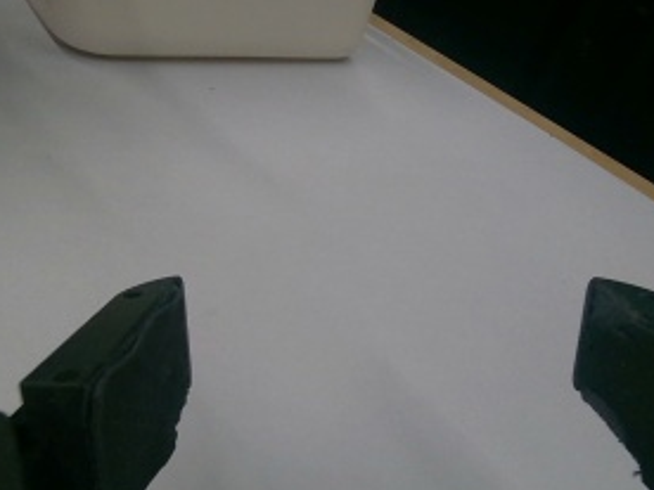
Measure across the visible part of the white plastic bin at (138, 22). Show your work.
Real span: about 23.1 cm
Edges: (43, 23), (366, 23)
Span in pixels = 366 - 43 = 323 px
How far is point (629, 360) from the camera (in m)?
0.08
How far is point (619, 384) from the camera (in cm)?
8.4
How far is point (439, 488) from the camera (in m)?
0.17
